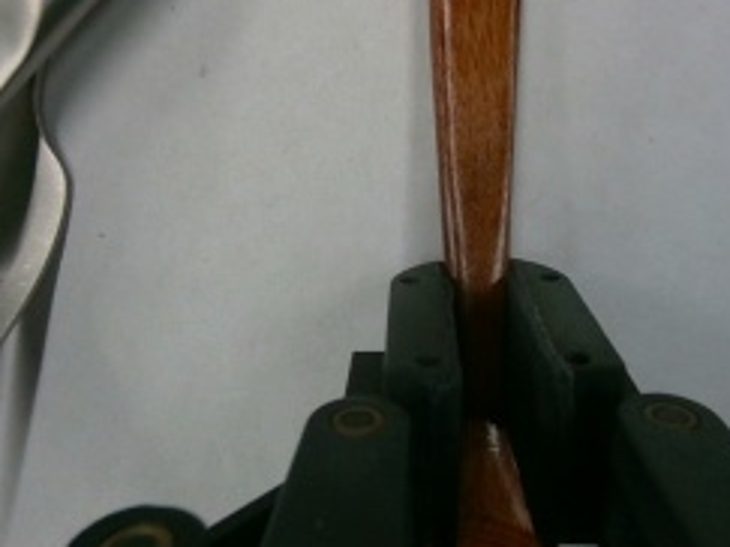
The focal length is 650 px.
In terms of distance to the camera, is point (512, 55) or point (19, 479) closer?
point (512, 55)

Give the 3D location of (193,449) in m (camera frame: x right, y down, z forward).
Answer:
(-0.029, 0.030, 0.114)

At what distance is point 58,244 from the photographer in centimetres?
11.2

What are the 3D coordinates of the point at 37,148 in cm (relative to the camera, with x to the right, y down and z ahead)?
(-5.2, -2.0, 10.9)

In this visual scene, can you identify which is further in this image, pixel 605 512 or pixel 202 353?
pixel 202 353

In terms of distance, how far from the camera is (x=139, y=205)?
0.111m

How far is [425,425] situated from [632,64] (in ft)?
0.233

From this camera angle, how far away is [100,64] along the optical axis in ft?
0.359

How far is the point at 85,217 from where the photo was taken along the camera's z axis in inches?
4.40

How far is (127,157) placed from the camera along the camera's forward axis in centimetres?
11.1

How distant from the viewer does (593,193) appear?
0.349 feet

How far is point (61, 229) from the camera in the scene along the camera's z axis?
0.367 ft

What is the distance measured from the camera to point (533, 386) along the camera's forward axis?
3.15 inches

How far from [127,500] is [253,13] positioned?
8.5 centimetres

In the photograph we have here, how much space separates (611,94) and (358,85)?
0.042 meters

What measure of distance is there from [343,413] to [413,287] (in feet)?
0.080

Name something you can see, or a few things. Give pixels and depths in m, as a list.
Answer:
- wooden spoon (476, 106): 0.087 m

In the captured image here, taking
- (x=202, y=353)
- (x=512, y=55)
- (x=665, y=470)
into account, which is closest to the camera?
(x=665, y=470)
